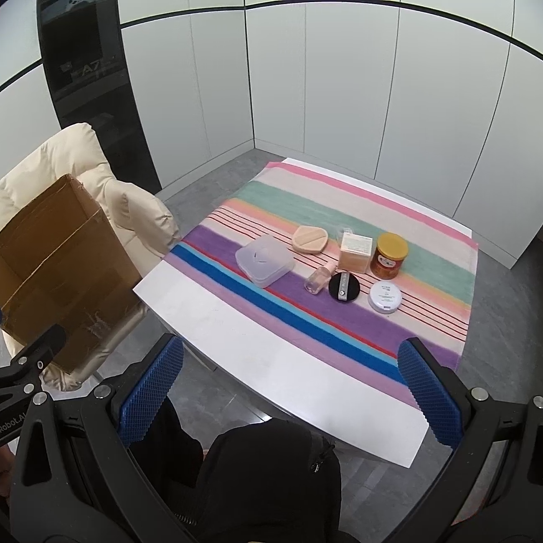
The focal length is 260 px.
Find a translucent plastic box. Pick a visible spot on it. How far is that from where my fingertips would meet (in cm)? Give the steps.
Where the fingertips would meet: at (290, 334), depth ≈ 12.9 cm
Translucent plastic box: at (264, 260), depth ≈ 43.6 cm
Forward = object depth - fingertip depth = 43.6 - 12.9 = 30.7 cm
Right of the fingertips ≈ -4.2 cm
Down from the fingertips ≈ -4.1 cm
Total distance = sqrt(forward^2 + right^2 + down^2) = sqrt(30.7^2 + (-4.2)^2 + (-4.1)^2) = 31.3 cm
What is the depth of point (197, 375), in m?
0.763
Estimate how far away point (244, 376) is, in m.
0.338
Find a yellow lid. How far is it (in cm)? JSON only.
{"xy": [390, 256], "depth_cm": 39.5}
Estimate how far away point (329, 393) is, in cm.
32.0
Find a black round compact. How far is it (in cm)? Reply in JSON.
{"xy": [344, 288], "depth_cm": 41.2}
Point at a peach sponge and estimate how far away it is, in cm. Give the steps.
Pixel: (308, 239)
Opposite edges: (291, 238), (327, 242)
Size in the image = sqrt((327 - 291)^2 + (242 - 238)^2) = 36 px
Physical size ≈ 6.7 cm
Distance from the camera = focal length * physical size / size in the image = 260 * 6.7 / 36 = 48.4 cm
